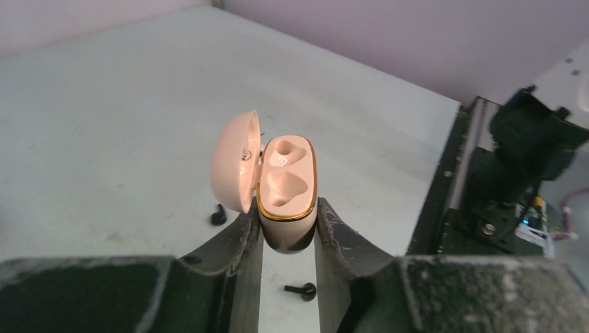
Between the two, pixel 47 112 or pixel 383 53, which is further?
pixel 383 53

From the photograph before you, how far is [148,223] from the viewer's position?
32.2 cm

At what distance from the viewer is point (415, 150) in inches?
19.16

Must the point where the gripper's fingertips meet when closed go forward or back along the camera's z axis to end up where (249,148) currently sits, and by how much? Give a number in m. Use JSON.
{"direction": "back", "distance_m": 0.034}

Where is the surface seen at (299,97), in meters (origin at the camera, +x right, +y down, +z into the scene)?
(0.006, -0.128, 0.548)

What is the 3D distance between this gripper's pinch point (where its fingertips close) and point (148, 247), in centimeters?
22.2

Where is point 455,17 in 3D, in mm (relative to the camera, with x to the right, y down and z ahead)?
(315, -298, 588)

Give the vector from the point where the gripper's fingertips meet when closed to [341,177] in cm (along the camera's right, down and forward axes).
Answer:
(6.5, -0.3, 26.6)

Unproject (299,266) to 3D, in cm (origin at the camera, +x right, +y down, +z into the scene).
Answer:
(0.3, 10.4, 31.3)

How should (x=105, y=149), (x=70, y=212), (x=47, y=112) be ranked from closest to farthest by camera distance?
(x=70, y=212)
(x=105, y=149)
(x=47, y=112)

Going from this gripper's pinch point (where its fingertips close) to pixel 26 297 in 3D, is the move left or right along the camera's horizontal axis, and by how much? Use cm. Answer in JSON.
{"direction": "left", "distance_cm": 2.6}

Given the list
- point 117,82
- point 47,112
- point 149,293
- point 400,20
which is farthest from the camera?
point 400,20

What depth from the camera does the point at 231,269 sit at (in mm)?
65

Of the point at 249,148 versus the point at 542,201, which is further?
the point at 542,201

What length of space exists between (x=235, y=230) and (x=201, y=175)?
0.979ft

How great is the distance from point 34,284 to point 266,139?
42.2cm

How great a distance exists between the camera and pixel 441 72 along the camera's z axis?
0.66 metres

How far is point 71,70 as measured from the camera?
50.2 cm

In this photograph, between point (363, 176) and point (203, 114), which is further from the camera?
point (203, 114)

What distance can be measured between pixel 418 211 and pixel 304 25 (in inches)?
22.56

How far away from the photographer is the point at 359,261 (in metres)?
0.07

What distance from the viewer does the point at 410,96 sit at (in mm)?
615

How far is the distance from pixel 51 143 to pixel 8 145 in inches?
1.74

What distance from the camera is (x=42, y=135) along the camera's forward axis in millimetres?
388

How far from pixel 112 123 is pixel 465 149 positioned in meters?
0.56

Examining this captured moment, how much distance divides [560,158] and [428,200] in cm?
15.1

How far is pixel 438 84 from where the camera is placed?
0.68 metres
